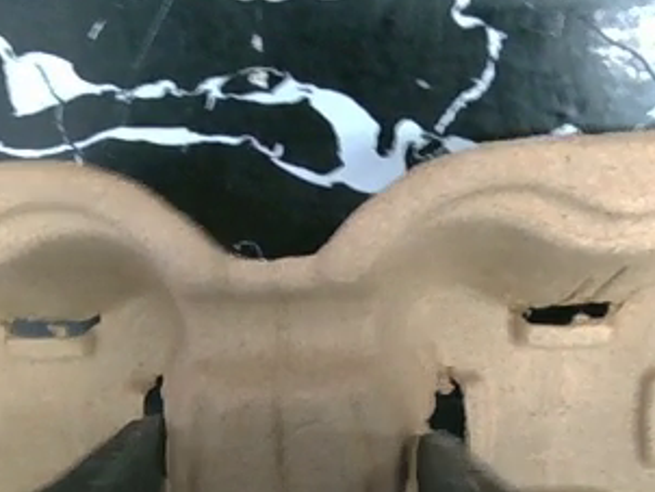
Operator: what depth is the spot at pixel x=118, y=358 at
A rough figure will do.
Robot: about 18 centimeters
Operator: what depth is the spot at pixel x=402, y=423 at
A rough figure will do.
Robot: about 14 centimeters
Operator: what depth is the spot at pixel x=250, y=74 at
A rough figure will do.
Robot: about 18 centimeters
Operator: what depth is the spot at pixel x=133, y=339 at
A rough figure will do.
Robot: about 18 centimeters
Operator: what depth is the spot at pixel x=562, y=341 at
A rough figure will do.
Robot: about 17 centimeters
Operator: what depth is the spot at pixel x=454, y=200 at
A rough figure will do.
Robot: about 14 centimeters
